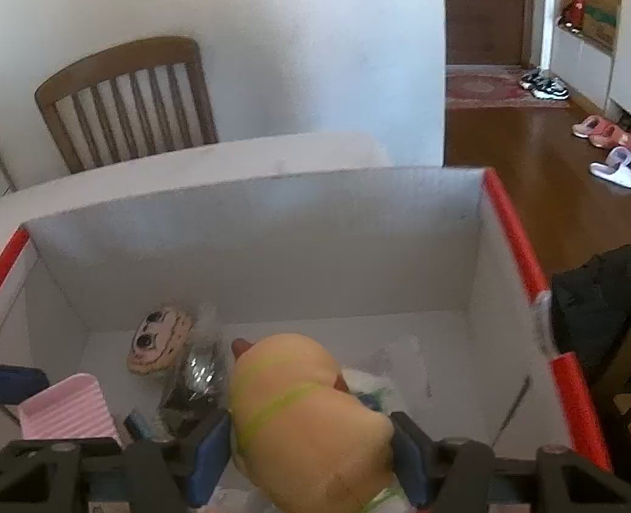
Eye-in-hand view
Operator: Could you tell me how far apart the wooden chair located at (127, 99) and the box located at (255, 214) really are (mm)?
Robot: 1019
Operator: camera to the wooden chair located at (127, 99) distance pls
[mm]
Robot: 1065
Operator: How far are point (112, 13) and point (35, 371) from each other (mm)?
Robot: 1054
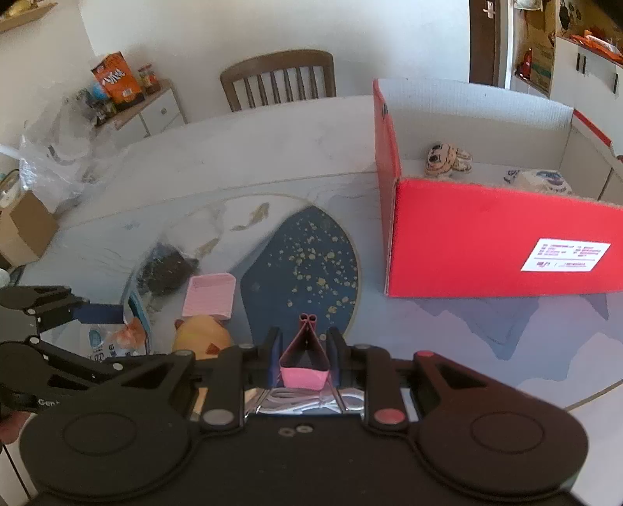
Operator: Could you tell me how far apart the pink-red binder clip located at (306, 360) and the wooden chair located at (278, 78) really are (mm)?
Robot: 1198
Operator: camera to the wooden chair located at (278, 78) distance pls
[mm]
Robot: 1002
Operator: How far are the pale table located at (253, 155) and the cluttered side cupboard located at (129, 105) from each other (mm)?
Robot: 920
